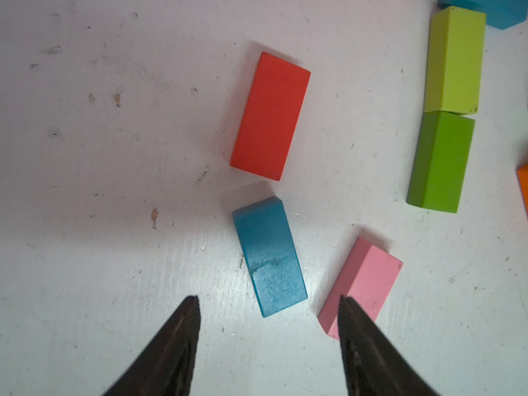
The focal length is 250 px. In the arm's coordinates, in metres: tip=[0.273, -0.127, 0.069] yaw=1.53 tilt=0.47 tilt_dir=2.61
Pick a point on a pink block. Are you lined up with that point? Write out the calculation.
Pink block: pixel (369, 272)
Where the gripper would land: (247, 262)
Error right in the picture ~ 0.078 m
Error up in the picture ~ -0.013 m
Picture right, in the arm's axes = (cos(yaw), sin(yaw)) = (cos(1.53), sin(1.53)) = (0.041, 0.999)
Picture up, in the arm's axes = (-sin(yaw), cos(yaw)) = (-0.999, 0.041)
Move = error right * picture right + error up * picture up = 0.078 * (0.041, 0.999) + (-0.013) * (-0.999, 0.041) = (0.016, 0.077) m
New position = tip + move = (0.273, -0.127) + (0.016, 0.077) = (0.289, -0.050) m
Distance to move = sqrt(0.016**2 + 0.077**2) = 0.079 m
Lined up (within 0.02 m)? 0.079 >= 0.02, so no
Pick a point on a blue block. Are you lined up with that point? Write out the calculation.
Blue block: pixel (259, 220)
Where the gripper would land: (247, 262)
Error right in the picture ~ 0.007 m
Error up in the picture ~ 0.022 m
Picture right, in the arm's axes = (cos(yaw), sin(yaw)) = (cos(1.53), sin(1.53)) = (0.041, 0.999)
Picture up, in the arm's axes = (-sin(yaw), cos(yaw)) = (-0.999, 0.041)
Move = error right * picture right + error up * picture up = 0.007 * (0.041, 0.999) + 0.022 * (-0.999, 0.041) = (-0.022, 0.008) m
New position = tip + move = (0.273, -0.127) + (-0.022, 0.008) = (0.251, -0.119) m
Distance to move = sqrt((-0.022)**2 + 0.008**2) = 0.023 m
Lined up (within 0.02 m)? 0.023 >= 0.02, so no
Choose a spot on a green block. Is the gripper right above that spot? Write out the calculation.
Green block: pixel (445, 130)
Where the gripper would land: (247, 262)
Error right in the picture ~ 0.129 m
Error up in the picture ~ 0.071 m
Picture right, in the arm's axes = (cos(yaw), sin(yaw)) = (cos(1.53), sin(1.53)) = (0.041, 0.999)
Picture up, in the arm's axes = (-sin(yaw), cos(yaw)) = (-0.999, 0.041)
Move = error right * picture right + error up * picture up = 0.129 * (0.041, 0.999) + 0.071 * (-0.999, 0.041) = (-0.066, 0.132) m
New position = tip + move = (0.273, -0.127) + (-0.066, 0.132) = (0.207, 0.005) m
Distance to move = sqrt((-0.066)**2 + 0.132**2) = 0.148 m
Lined up (within 0.02 m)? 0.148 >= 0.02, so no
